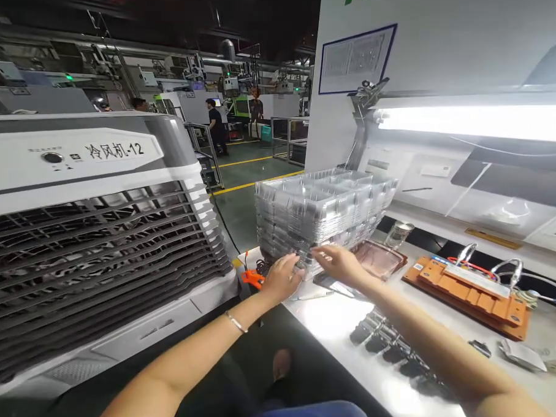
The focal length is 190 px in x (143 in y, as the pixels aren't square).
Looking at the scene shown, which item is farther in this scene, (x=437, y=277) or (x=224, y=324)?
(x=437, y=277)

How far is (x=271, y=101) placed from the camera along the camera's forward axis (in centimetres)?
573.2

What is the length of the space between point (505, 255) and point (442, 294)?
33.7 centimetres

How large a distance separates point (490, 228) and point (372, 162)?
0.53 meters

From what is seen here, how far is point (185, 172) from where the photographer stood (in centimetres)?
47.9

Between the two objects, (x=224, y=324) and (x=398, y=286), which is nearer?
(x=224, y=324)

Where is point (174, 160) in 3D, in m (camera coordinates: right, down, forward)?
(-0.236, -0.143, 0.444)

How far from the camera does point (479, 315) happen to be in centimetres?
61.4

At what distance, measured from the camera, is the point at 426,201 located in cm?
78.2

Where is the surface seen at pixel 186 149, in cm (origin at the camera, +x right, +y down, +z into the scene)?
(-20.9, -17.8, 44.4)

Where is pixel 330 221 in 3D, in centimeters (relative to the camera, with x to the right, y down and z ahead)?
(15.2, 5.1, 55.1)

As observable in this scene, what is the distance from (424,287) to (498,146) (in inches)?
26.22

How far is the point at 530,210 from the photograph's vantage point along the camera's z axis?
1.854 ft

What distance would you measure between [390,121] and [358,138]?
24.7 centimetres

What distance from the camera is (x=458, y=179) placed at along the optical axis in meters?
0.68

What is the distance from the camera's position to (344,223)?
1.983 ft

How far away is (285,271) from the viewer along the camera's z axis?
427 millimetres

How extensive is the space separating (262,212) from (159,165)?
391 millimetres

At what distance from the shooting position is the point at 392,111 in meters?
0.60

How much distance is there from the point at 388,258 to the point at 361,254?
10.9cm
